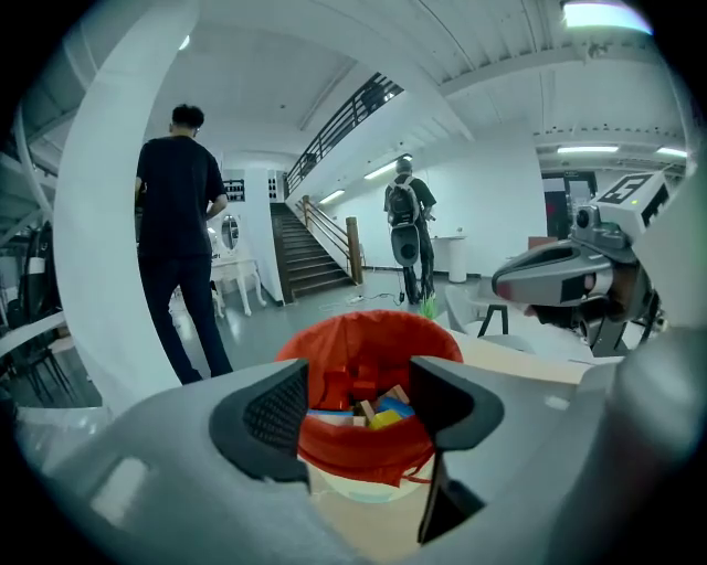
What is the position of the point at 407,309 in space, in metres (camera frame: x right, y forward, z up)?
(0.602, 1.908, -0.389)

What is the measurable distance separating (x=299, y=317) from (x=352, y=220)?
195.8 cm

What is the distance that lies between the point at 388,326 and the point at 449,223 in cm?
319.6

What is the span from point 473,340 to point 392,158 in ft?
12.169

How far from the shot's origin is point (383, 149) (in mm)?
2683

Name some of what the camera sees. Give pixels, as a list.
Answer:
- container [370,446]
- blocks [368,406]

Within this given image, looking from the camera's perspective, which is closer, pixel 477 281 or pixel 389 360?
pixel 389 360

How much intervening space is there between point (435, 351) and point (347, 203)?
205.17 inches

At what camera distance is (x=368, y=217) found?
4.296m

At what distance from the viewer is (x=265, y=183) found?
207.0 cm

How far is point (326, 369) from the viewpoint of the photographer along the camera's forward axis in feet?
0.680

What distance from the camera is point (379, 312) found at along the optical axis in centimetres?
22.8

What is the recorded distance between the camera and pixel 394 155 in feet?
9.568

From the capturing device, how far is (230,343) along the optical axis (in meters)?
1.427

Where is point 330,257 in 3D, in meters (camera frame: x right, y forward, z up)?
(-0.579, 3.736, 0.439)

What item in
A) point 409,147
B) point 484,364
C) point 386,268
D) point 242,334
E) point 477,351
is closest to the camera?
point 484,364

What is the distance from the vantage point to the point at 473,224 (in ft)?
7.919

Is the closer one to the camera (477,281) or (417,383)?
(417,383)
